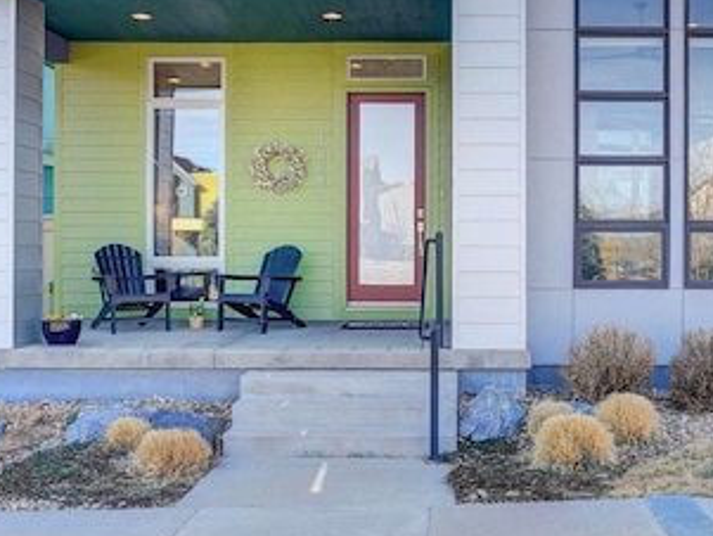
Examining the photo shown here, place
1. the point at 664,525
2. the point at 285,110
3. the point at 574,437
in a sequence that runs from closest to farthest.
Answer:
1. the point at 664,525
2. the point at 574,437
3. the point at 285,110

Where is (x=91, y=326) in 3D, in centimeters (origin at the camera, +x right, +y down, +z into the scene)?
(-260, 57, 939)

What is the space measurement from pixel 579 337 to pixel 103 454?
158 inches

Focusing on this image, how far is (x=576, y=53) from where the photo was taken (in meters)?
7.91

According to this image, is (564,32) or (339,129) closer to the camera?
(564,32)

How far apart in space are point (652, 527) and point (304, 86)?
6474mm

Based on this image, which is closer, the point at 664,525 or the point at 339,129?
the point at 664,525

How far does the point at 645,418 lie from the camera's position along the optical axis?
598cm

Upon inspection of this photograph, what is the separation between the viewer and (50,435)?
692 centimetres

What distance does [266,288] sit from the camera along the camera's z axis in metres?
8.65

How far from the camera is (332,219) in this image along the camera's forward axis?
9603 millimetres

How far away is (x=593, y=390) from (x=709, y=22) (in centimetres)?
350

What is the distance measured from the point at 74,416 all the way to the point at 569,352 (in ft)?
13.0

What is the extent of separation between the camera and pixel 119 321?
9.68 metres

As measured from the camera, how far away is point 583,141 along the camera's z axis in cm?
793

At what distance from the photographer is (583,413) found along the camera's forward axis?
647 cm

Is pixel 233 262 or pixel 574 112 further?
pixel 233 262

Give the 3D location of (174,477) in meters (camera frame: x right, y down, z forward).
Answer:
(-1.10, 1.28, 5.75)

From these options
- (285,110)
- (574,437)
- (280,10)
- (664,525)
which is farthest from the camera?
(285,110)

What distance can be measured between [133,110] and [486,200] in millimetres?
4497

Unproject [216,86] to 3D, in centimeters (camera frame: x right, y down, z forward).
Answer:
(-147, -195, 990)

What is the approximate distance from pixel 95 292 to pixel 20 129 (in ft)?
8.86

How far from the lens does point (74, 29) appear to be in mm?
9331
